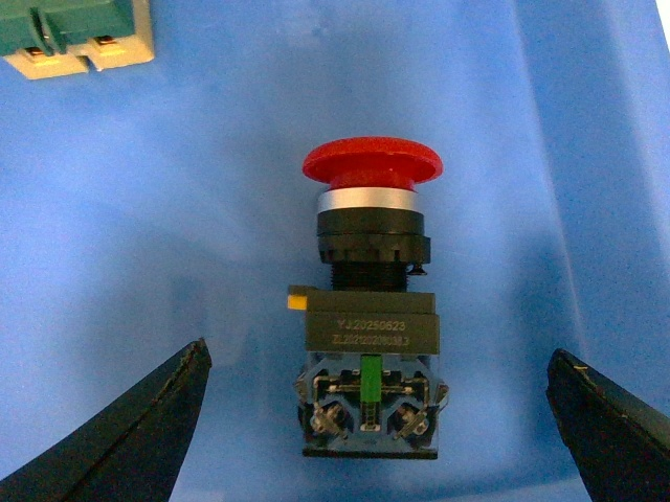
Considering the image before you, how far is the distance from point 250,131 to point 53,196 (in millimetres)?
68

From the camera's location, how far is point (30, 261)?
0.134 m

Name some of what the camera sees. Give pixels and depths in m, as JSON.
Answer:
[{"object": "green-and-cream oblong switch", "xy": [79, 36], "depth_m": 0.124}, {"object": "small push-button switch", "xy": [372, 263], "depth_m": 0.103}]

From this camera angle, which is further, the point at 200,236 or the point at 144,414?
the point at 200,236

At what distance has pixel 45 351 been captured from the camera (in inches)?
5.16

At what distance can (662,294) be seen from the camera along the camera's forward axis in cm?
10.6

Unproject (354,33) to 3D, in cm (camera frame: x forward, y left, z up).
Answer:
(14.7, -0.7, 7.9)

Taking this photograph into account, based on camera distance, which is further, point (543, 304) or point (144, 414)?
point (543, 304)

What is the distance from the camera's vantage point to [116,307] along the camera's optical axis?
0.438ft

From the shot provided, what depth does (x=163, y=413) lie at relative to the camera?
80mm

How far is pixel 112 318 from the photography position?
0.133 metres

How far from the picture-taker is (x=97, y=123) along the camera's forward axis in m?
0.141

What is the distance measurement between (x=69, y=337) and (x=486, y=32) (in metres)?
0.174

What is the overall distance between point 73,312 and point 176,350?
0.037m

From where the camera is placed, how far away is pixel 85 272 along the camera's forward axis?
13.5 cm

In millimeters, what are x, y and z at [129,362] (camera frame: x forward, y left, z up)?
(130, 65, -33)

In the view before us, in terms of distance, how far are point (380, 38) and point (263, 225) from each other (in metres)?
0.079

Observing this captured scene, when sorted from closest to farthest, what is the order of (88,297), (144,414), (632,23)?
(144,414)
(632,23)
(88,297)
